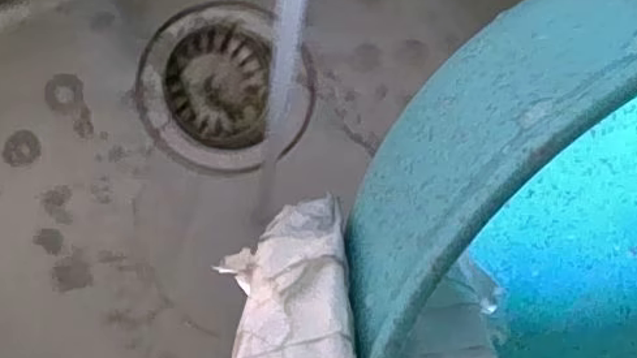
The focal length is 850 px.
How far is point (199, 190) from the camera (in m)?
0.549
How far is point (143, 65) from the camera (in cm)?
55.1
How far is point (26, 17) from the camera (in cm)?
54.4
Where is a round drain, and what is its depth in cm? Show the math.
Position in the image: (205, 65)
Endpoints: (199, 165), (208, 4)
Size in pixels = √((208 - 199)² + (165 - 4)²) = 161 px
True size ≈ 10.8 cm
Distance from the camera = focal length · true size / size in pixels = 850 · 10.8 / 161 = 57.0 cm
